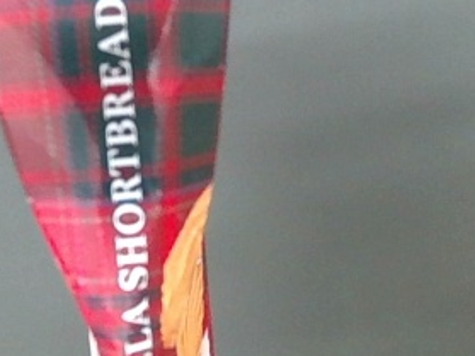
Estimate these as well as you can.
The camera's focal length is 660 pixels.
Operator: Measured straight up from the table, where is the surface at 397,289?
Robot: About 0 mm
